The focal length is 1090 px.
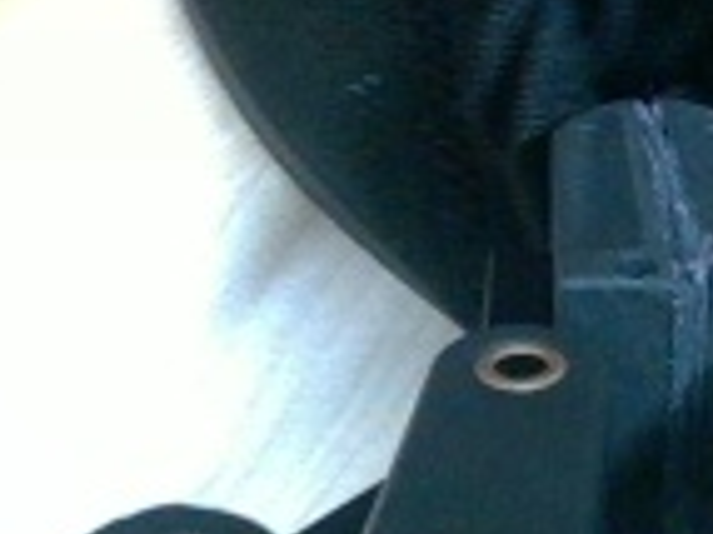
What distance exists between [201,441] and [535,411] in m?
0.148

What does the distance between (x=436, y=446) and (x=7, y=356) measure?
167 mm

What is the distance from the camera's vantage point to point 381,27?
166mm

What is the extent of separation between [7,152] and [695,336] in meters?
0.176

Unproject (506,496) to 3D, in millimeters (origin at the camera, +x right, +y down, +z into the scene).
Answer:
(9, 13, 63)

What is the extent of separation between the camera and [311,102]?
0.181 meters

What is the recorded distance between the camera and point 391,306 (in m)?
0.210

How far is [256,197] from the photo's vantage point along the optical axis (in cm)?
21.7

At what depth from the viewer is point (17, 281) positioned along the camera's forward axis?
0.729ft

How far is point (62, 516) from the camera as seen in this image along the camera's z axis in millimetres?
215

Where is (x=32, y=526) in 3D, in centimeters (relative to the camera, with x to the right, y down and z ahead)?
(-5.7, 4.7, 21.5)

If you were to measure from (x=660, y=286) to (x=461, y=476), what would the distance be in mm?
24

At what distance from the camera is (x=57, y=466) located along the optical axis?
21.6cm

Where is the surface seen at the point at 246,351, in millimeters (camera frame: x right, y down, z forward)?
(-19, 16, 213)

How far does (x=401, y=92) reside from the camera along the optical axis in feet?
0.552

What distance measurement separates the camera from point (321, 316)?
21.2 centimetres
